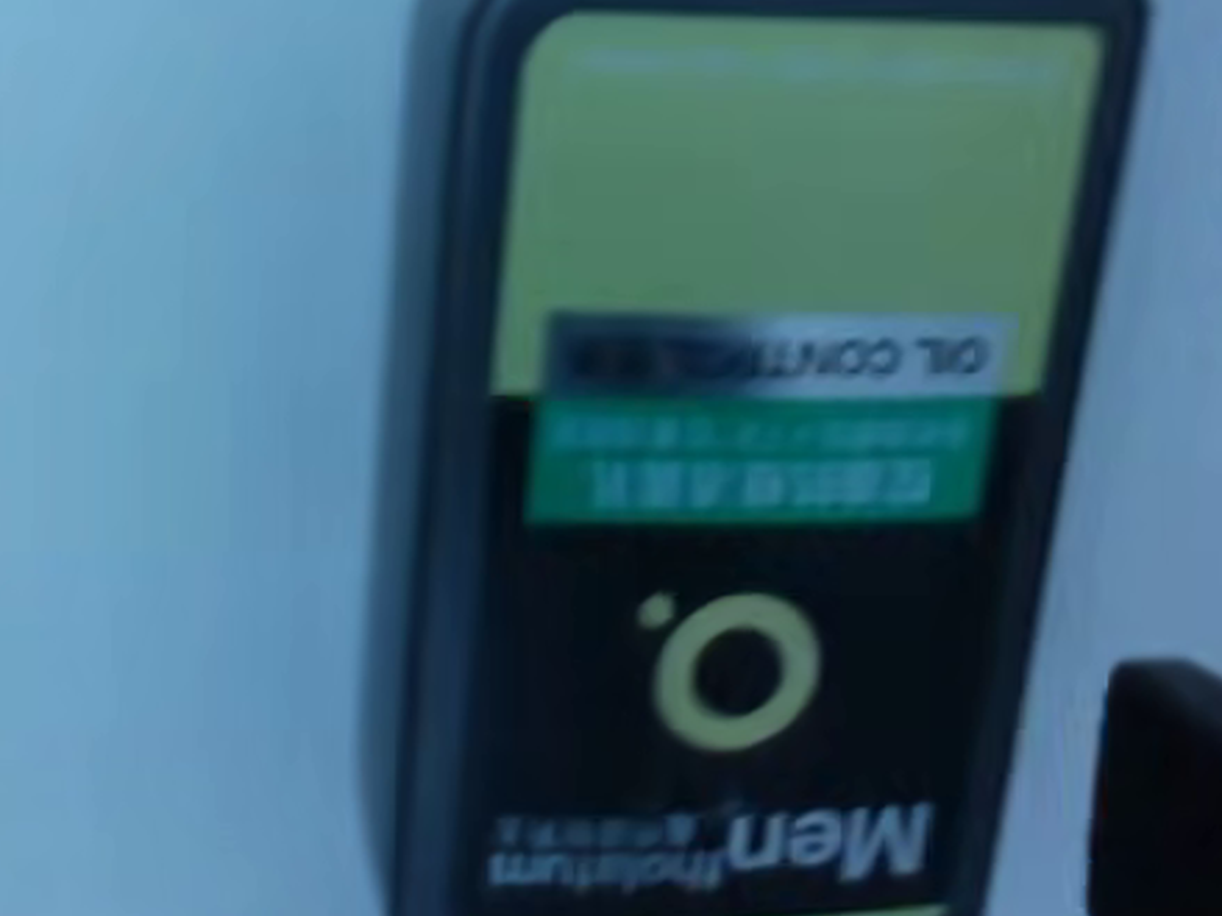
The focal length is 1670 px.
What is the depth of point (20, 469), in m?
0.201
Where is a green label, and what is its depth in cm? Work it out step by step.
Position in the image: (613, 460)
Endpoints: (533, 460), (986, 460)
Apparent size = 986 - 533 = 453 px
Actual size: about 5.5 cm
Distance from the camera = focal length * actual size / apparent size = 1670 * 5.5 / 453 = 20.3 cm
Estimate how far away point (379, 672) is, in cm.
21.3
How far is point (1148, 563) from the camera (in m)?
0.235
